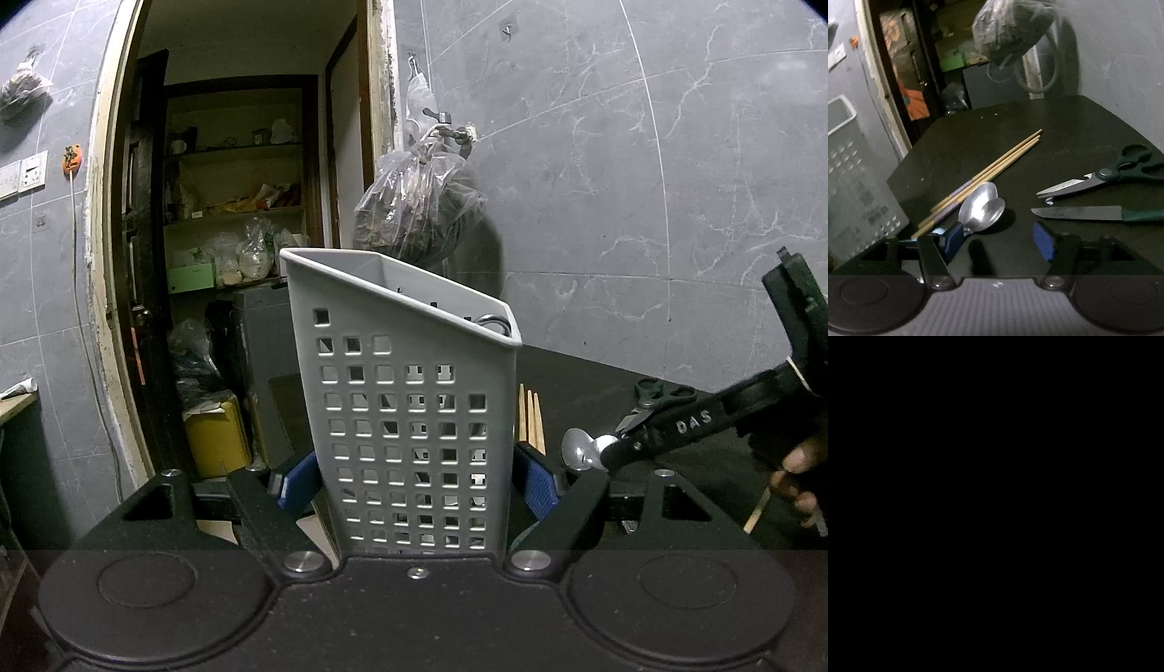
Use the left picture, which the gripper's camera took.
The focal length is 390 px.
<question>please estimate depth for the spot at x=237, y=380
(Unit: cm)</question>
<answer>169.3</answer>
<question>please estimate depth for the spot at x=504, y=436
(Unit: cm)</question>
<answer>12.2</answer>
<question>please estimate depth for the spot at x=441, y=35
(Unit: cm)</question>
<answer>77.1</answer>
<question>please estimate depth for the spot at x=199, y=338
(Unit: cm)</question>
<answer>167.0</answer>
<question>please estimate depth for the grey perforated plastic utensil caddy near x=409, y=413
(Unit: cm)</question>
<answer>12.2</answer>
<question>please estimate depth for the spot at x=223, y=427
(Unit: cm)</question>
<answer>158.8</answer>
